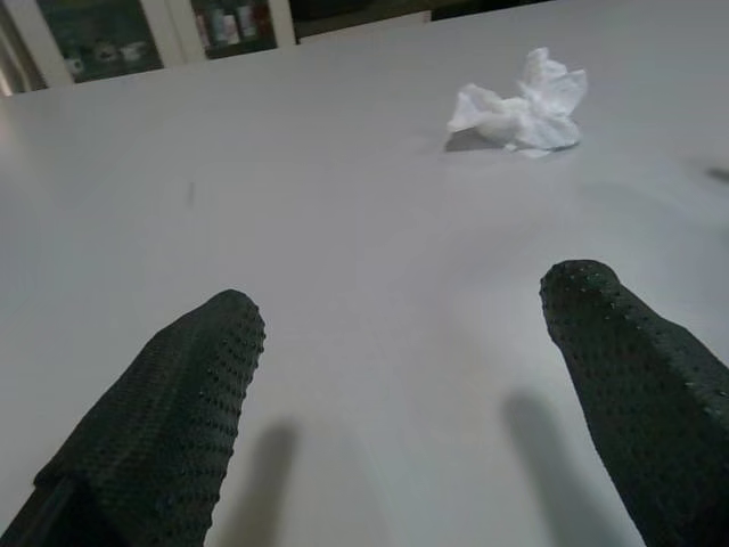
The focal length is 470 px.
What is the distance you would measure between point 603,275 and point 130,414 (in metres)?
0.083

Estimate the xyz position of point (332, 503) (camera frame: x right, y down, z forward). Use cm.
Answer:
(-1.0, 6.2, 12.5)

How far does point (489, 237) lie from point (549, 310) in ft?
0.399

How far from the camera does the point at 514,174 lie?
26.7 centimetres

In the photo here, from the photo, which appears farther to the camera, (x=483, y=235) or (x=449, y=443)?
(x=483, y=235)

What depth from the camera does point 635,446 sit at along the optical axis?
0.069 m

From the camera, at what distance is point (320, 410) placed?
0.149 m

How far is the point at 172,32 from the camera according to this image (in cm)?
113.6

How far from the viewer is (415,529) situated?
116 millimetres

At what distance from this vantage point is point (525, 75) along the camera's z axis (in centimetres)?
32.8

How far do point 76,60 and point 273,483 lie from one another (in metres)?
1.316

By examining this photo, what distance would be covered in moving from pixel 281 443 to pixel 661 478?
10.5cm

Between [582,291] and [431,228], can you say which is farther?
[431,228]

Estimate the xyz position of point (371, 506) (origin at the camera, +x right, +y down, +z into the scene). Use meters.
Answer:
(0.001, 0.062, 0.123)

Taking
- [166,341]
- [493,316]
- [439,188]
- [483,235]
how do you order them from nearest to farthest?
[166,341]
[493,316]
[483,235]
[439,188]

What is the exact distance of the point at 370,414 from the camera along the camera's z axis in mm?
146

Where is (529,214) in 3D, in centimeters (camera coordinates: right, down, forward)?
(8.0, -2.8, 23.0)

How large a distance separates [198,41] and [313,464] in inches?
50.79

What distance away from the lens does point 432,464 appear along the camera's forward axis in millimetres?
130

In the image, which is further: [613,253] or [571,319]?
[613,253]

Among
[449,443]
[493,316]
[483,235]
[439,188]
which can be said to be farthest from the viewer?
[439,188]

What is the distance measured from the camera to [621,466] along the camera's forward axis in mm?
72

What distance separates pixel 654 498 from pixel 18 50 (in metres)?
1.395
